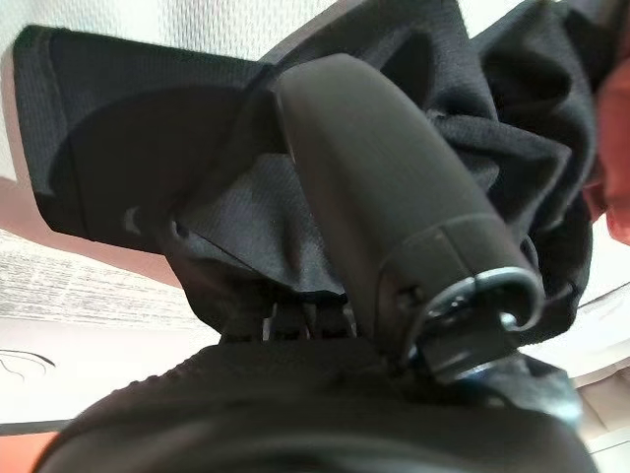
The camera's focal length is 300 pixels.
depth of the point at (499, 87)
Estimated at 0.166 m.

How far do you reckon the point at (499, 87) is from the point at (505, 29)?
~0.028 m

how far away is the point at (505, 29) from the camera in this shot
Looks like 0.156 m.

